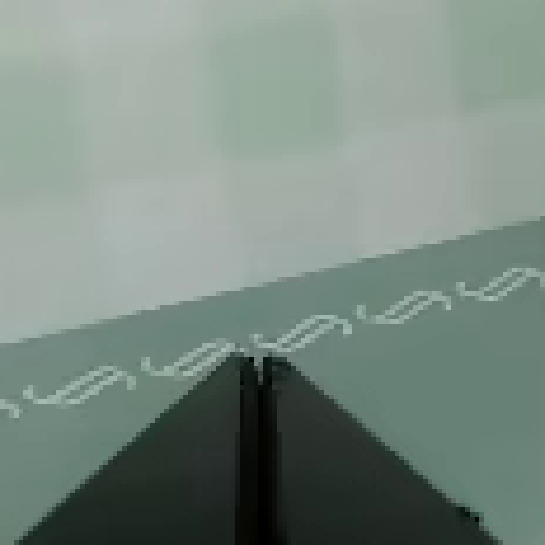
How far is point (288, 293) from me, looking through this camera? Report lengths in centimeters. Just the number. 35.1
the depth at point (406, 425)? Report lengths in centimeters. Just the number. 37.0
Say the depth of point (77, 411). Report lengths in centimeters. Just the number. 33.8
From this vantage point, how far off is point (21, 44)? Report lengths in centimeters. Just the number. 31.4
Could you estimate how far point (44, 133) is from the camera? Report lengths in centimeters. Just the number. 32.0
